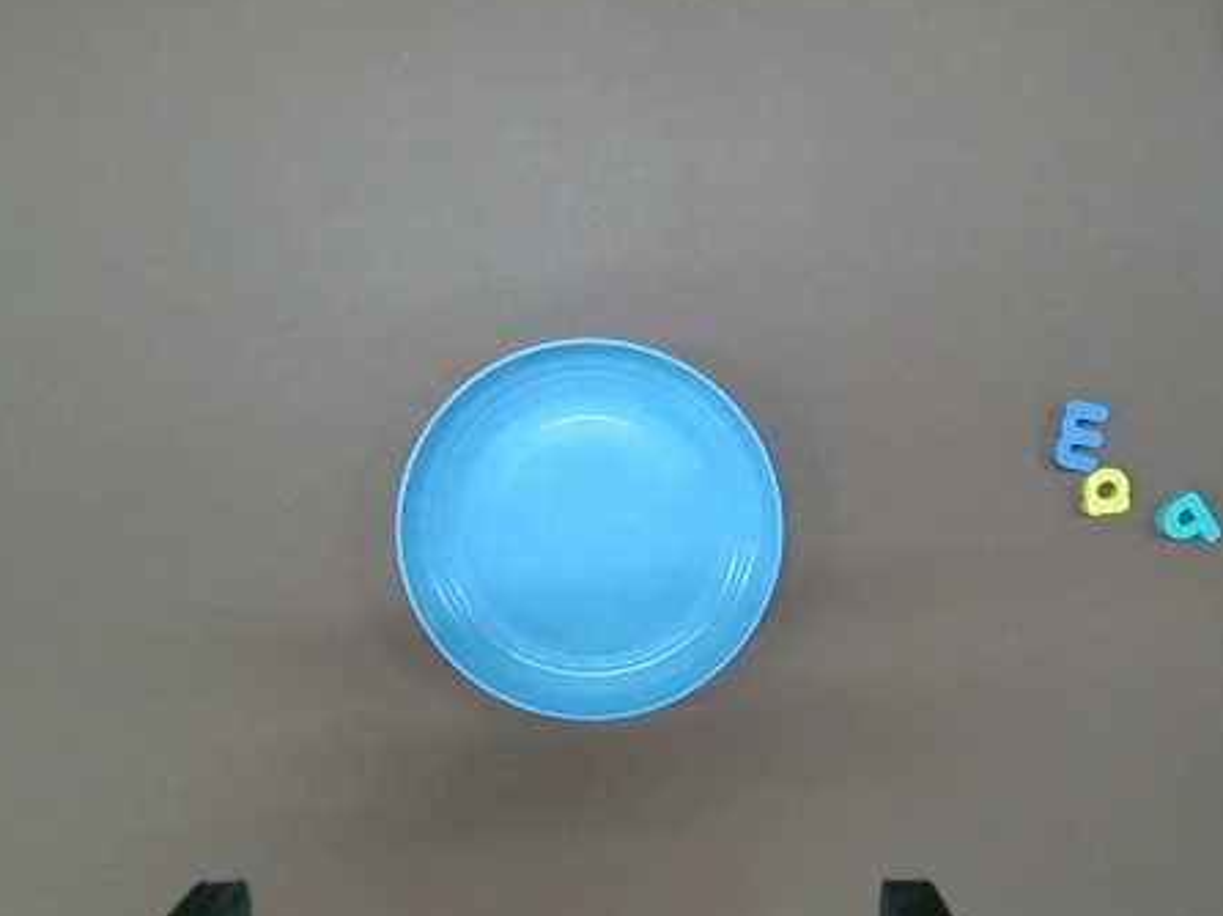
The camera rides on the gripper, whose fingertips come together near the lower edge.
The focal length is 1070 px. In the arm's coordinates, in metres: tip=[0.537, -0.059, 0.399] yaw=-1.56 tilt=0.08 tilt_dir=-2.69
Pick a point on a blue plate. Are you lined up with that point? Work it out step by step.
Blue plate: at (588, 505)
Where the gripper would land: (591, 501)
Error right in the image ≈ -0.002 m
Error up in the image ≈ -0.002 m
Image right, in the arm's axes = (cos(yaw), sin(yaw)) = (cos(-1.56), sin(-1.56)) = (0.011, -1.000)
Image up, in the arm's axes = (-sin(yaw), cos(yaw)) = (1.000, 0.011)
Move = error right × image right + error up × image up = -0.002 × (0.011, -1.000) + (-0.002) × (1.000, 0.011) = (-0.002, 0.002) m
Target = tip + move = (0.537, -0.059) + (-0.002, 0.002) = (0.535, -0.057) m
Length of the move = √((-0.002)² + 0.002²) = 0.003 m
Lined up (within 0.02 m)? 0.003 < 0.02, so yes
